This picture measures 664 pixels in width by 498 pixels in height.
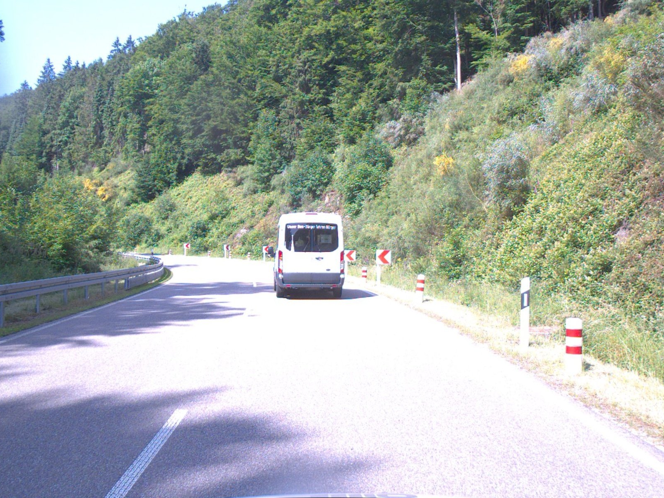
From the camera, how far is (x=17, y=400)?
671 centimetres

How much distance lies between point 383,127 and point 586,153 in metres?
54.6

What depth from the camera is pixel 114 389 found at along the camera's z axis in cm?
729

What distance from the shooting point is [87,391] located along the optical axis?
23.2 ft

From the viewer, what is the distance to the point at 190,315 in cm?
1512

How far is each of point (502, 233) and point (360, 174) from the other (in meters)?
36.8

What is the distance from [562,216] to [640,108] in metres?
3.26

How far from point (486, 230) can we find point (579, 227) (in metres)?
7.92

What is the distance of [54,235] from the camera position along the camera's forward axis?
95.6 ft

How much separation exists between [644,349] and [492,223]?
15481mm

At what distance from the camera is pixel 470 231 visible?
87.5ft

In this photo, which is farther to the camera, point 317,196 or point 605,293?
point 317,196

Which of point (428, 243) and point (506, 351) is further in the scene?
point (428, 243)

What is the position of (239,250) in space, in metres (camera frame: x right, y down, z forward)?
(-10.11, 0.15, 73.20)

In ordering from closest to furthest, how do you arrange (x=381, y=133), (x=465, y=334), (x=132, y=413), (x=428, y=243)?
(x=132, y=413) < (x=465, y=334) < (x=428, y=243) < (x=381, y=133)

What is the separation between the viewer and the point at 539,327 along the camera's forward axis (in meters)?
12.0

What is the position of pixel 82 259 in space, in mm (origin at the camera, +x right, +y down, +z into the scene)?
(-11246, 452, 30110)

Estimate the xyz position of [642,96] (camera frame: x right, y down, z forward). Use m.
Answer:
(7.62, -3.59, 16.49)

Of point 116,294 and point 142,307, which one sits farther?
point 116,294

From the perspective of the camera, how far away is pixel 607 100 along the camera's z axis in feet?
85.9

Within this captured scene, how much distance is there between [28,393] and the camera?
7042 mm

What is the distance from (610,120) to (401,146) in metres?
42.5

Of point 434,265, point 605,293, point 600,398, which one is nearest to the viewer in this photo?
point 600,398
